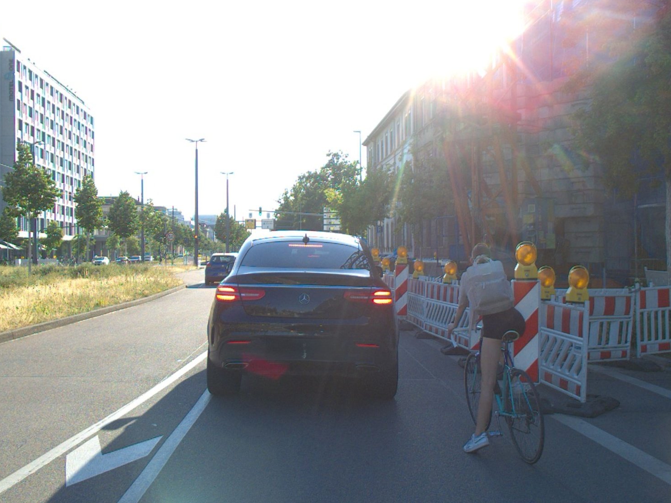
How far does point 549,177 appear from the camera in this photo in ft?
55.6

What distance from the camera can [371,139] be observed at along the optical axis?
231ft

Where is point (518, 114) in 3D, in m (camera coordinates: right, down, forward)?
(3.86, -2.75, 15.53)

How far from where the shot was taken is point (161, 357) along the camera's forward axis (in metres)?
10.4

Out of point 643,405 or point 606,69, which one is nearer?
point 643,405

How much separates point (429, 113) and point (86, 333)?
122 feet

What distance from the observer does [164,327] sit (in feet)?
47.7

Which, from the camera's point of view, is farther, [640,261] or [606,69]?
[640,261]

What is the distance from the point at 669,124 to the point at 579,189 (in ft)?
13.1

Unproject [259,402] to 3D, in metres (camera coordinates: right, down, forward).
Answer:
(-0.74, 1.39, 7.06)

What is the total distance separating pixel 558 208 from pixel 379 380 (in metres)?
10.3

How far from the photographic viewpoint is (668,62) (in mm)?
11435

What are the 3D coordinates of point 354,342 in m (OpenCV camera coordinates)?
(0.18, 0.83, 6.97)

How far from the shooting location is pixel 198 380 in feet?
29.0

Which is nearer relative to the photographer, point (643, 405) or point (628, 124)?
point (643, 405)

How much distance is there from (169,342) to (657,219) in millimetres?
13837

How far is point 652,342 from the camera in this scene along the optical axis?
10479mm

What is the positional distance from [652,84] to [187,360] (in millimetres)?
8762

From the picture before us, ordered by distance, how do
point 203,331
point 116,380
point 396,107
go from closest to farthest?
point 116,380 → point 203,331 → point 396,107

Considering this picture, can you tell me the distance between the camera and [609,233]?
1878 cm

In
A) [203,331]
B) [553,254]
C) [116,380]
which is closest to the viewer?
[116,380]

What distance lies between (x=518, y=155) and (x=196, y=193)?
60.5 metres

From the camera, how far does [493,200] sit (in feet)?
53.0
